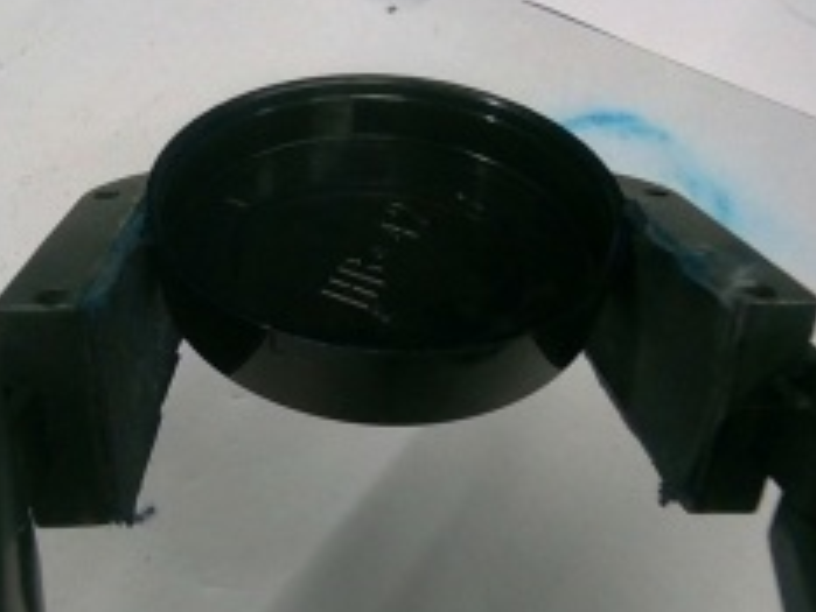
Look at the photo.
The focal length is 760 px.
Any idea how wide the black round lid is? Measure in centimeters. about 5.8 centimeters
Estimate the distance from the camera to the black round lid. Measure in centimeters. about 11.4 centimeters
